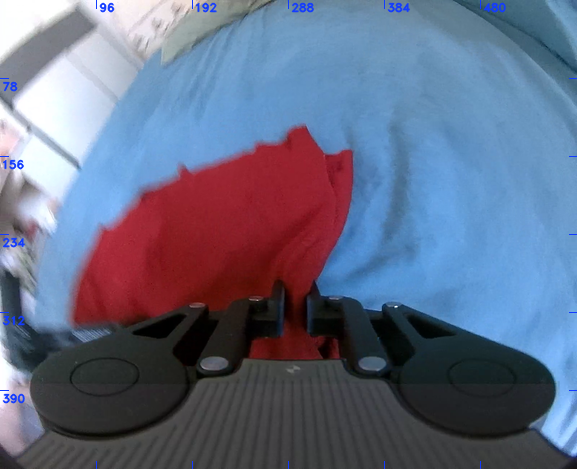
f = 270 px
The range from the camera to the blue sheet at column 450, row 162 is 0.170 m.
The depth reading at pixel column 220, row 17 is 0.679 m.
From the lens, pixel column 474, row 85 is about 0.183 m away.
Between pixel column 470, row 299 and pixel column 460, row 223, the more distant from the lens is pixel column 460, row 223.
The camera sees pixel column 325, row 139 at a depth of 0.242 m.
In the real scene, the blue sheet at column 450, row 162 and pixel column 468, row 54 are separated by 0.161 m, point to point.
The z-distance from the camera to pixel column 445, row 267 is 0.144 m.
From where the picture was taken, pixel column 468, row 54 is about 0.199 m away.
